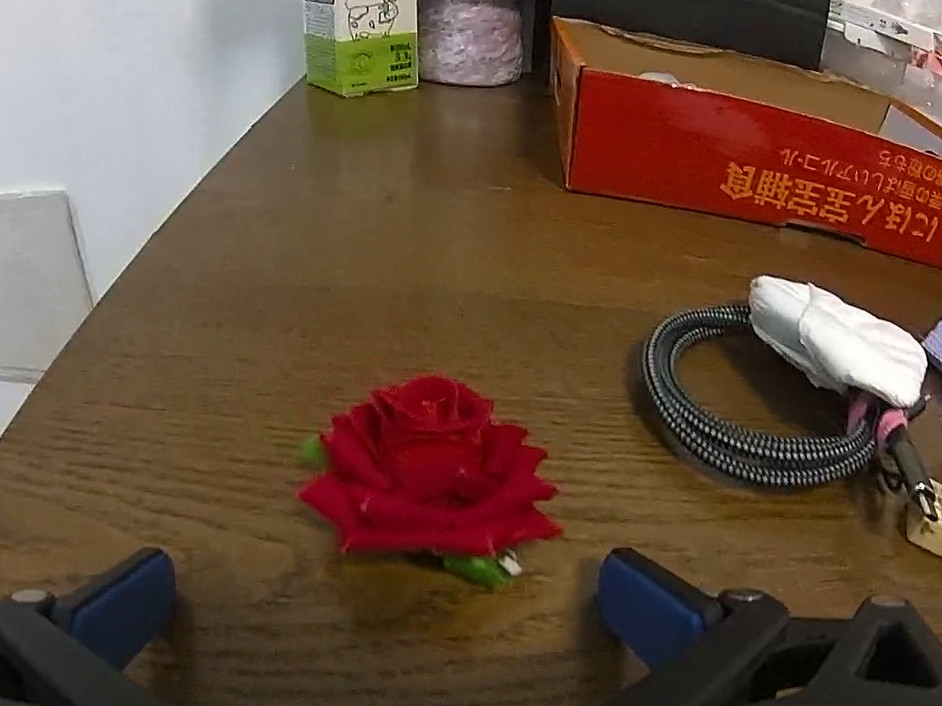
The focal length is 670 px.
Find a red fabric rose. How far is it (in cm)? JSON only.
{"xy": [429, 479], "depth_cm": 14.5}
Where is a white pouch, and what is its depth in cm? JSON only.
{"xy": [837, 337], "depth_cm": 17.9}
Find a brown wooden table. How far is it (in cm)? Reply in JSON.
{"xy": [393, 231], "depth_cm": 30.7}
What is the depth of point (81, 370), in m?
0.225
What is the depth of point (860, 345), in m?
0.176
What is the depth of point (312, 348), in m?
0.235
